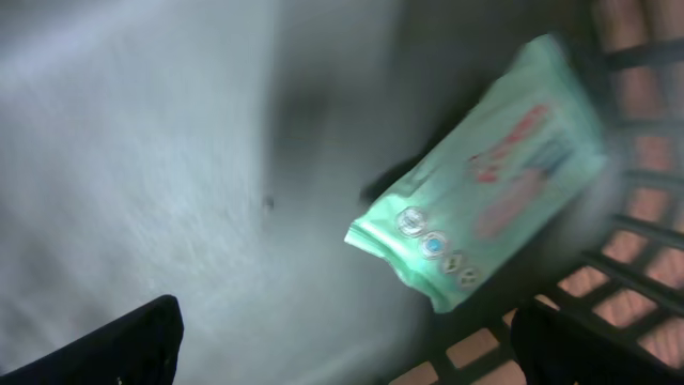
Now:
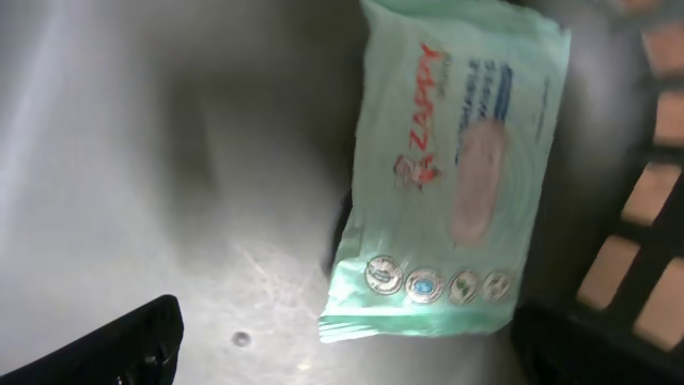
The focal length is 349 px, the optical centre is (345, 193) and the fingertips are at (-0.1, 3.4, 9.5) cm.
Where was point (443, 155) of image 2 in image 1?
[504, 172]
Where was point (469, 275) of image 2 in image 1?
[460, 258]
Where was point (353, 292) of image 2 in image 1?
[384, 219]
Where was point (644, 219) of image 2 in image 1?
[572, 293]
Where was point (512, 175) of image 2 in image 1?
[527, 215]
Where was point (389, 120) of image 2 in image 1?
[490, 129]
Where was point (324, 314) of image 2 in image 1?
[356, 222]
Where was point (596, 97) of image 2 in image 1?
[590, 208]
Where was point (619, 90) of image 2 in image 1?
[602, 212]
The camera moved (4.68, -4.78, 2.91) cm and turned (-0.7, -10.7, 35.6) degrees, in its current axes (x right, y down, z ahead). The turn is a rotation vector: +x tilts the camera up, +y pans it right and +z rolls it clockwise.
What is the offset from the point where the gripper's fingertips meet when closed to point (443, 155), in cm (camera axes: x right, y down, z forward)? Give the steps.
Match in image 1: (504, 172)
Lens distortion: small
Corrected for the turn = (504, 172) rotated by (0.7, 10.7, -35.6) degrees = (537, 47)
Shift in y = 47 - 155 = -108 px
Pixels from centre = 47 - 193 = -146 px
Depth = (focal length * move down - pixels from centre * move ahead) / shift = (349 * (-4.78) - (-146) * 2.91) / (-108) = (-1668.22 - (-424.86)) / (-108) = -1243.36 / (-108) = 11.5 cm
Right of the camera = (x - centre x) * depth / focal length = (443 - 345) * 11.5 / 349 = 3.2 cm
Down from the camera = (y - centre y) * depth / focal length = (155 - 193) * 11.5 / 349 = -1.3 cm
Offset = (right, down, depth) - fingertips = (3.2, -1.3, 11.5) - (-0.1, 3.4, 9.5) = (3.3, -4.7, 2.0) cm
Between the fingers? no
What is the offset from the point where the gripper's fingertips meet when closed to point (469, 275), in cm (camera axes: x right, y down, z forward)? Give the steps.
Match in image 1: (460, 258)
Lens distortion: small
Corrected for the turn = (460, 258) rotated by (0.7, 10.7, -35.6) degrees = (551, 153)
Shift in y = 153 - 275 = -122 px
Pixels from centre = 153 - 193 = -40 px
Depth = (focal length * move down - pixels from centre * move ahead) / shift = (349 * (-4.78) - (-40) * 2.91) / (-122) = (-1668.22 - (-116.4)) / (-122) = -1551.82 / (-122) = 12.7 cm
Right of the camera = (x - centre x) * depth / focal length = (469 - 345) * 12.7 / 349 = 4.5 cm
Down from the camera = (y - centre y) * depth / focal length = (275 - 193) * 12.7 / 349 = 3.0 cm
Offset = (right, down, depth) - fingertips = (4.5, 3.0, 12.7) - (-0.1, 3.4, 9.5) = (4.6, -0.4, 3.2) cm
Between the fingers? no
